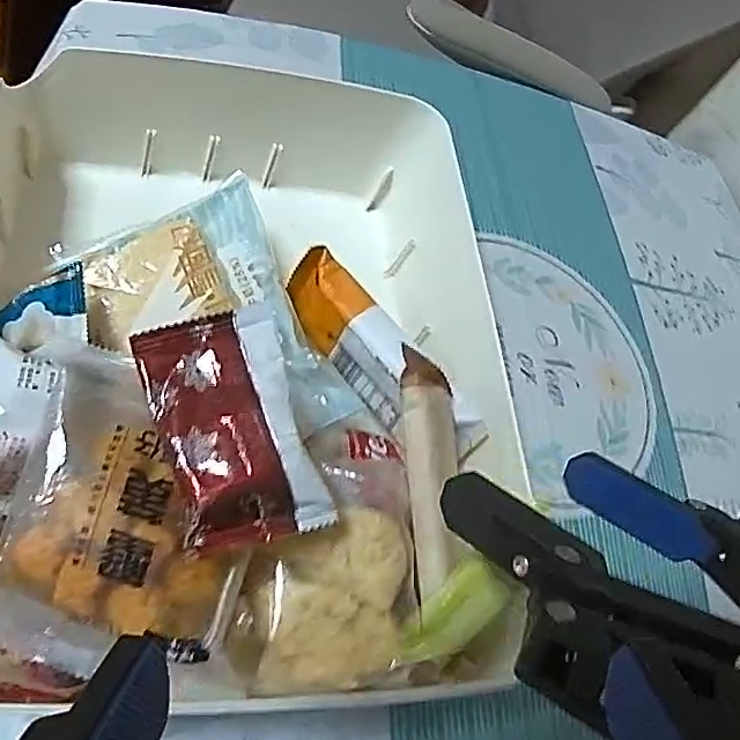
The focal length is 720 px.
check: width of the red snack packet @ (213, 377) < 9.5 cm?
yep
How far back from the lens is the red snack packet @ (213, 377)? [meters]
It's about 0.237 m away.
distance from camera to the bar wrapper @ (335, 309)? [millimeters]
I'd say 341 mm.
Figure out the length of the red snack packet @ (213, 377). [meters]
Looks like 0.080 m.
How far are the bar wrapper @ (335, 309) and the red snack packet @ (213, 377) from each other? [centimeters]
Approximately 11.8 cm.
